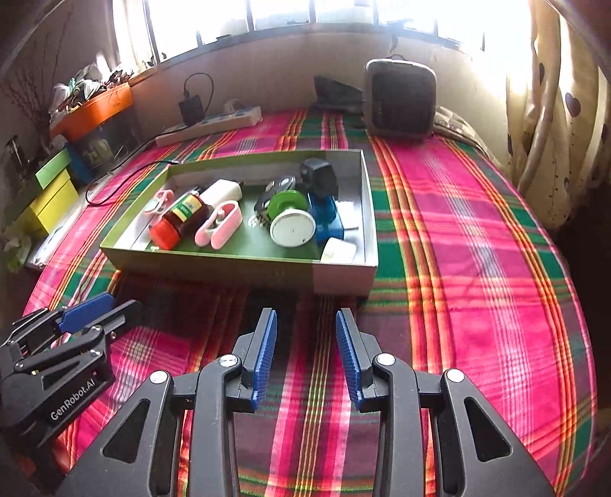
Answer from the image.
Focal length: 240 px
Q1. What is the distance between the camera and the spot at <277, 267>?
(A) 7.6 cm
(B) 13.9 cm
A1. B

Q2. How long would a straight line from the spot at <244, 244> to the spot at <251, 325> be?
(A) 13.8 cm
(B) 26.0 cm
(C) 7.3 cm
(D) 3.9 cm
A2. C

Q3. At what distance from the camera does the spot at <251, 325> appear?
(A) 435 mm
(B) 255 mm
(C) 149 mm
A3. C

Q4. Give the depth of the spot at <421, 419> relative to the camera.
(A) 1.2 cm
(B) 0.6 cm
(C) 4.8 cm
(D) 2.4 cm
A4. C

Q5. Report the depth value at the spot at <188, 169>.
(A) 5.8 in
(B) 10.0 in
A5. B

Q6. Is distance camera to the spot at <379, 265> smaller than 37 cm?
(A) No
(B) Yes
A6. B

